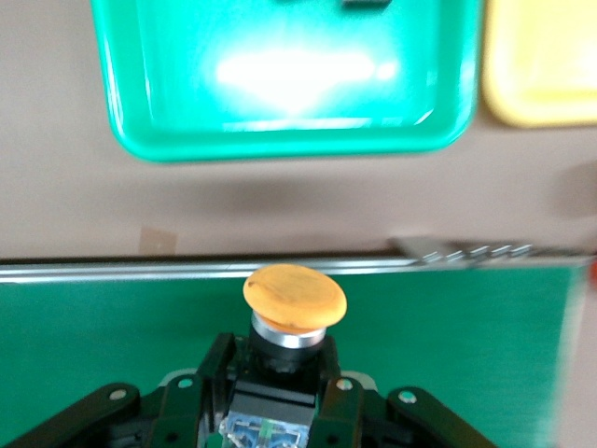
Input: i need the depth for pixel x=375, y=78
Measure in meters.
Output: 0.266 meters
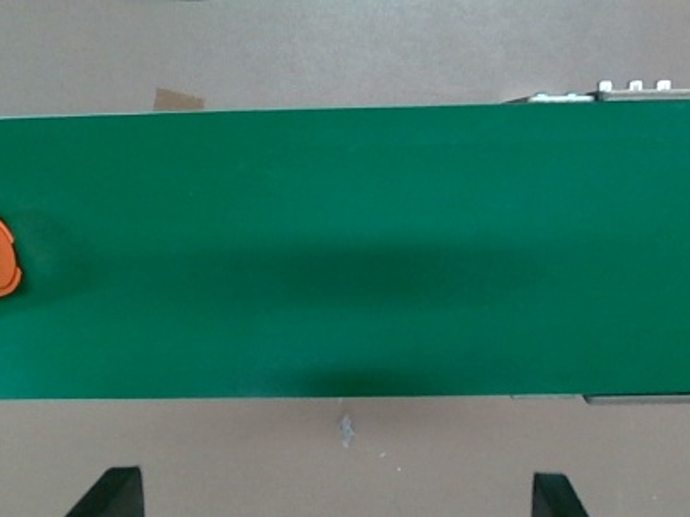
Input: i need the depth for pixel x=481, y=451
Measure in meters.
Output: 0.426 meters
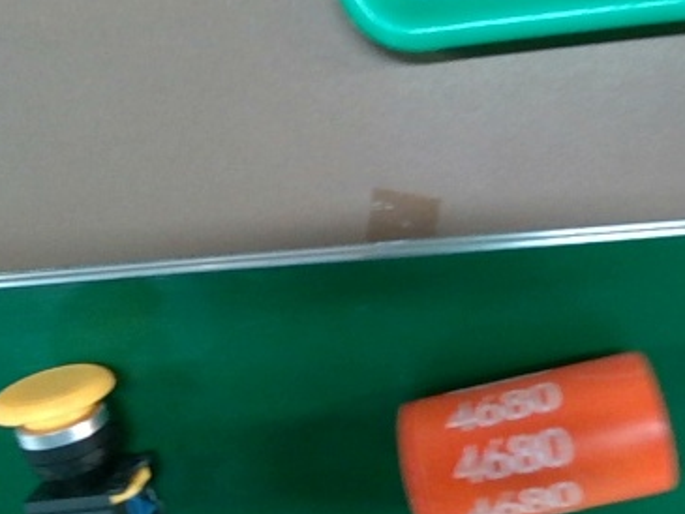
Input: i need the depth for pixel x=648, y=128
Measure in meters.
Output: 0.289 meters
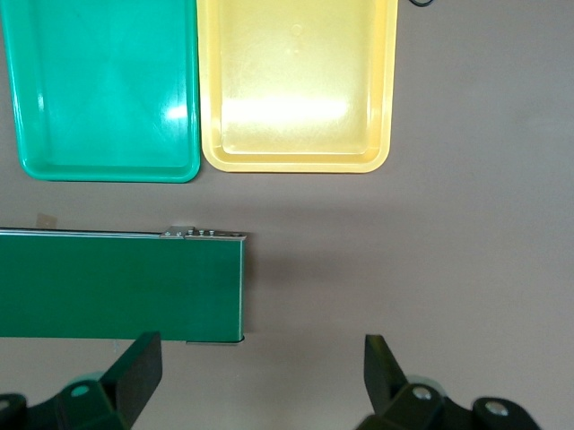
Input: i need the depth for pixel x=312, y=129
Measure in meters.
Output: 0.512 meters
